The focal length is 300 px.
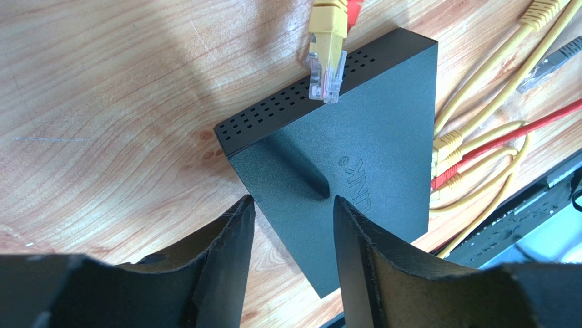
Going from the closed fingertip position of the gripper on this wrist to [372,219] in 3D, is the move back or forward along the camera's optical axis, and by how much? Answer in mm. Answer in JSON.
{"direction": "forward", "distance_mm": 34}

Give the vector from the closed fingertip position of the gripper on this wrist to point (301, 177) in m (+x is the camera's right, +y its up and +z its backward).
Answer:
(0.004, 0.014, 0.012)

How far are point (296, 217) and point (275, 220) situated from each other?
1.2 cm

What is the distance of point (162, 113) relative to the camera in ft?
0.384

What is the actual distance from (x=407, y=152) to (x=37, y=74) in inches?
6.23

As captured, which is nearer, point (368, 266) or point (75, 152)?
point (368, 266)

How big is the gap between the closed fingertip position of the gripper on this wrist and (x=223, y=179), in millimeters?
38

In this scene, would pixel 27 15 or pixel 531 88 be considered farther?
pixel 531 88

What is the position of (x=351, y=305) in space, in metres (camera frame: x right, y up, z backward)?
(0.019, -0.048, -0.101)

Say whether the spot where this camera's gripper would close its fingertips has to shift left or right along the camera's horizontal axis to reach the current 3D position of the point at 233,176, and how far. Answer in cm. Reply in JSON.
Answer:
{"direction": "left", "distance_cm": 3.1}

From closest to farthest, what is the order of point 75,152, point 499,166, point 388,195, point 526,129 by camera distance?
point 75,152 → point 388,195 → point 526,129 → point 499,166

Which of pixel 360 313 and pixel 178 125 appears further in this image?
pixel 178 125

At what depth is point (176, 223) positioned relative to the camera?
15.4cm

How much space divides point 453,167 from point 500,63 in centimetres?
7.3

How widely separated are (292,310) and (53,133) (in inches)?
9.34

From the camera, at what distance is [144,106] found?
4.44 inches

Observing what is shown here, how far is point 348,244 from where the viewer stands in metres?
0.107

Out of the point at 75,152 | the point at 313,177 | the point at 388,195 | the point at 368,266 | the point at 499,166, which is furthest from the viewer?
the point at 499,166

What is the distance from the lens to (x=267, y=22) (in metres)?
0.113

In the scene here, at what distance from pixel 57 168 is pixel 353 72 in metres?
0.125

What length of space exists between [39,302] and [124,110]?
0.315 feet

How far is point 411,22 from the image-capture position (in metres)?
0.142

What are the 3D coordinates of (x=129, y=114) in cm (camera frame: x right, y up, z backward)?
(-6.3, 2.0, -11.2)

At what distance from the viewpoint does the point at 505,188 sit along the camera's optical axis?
0.311 meters

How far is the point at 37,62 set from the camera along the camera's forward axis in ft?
0.300

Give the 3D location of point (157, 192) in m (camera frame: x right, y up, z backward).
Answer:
(-0.065, -0.012, -0.138)

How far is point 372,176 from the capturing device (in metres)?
0.158
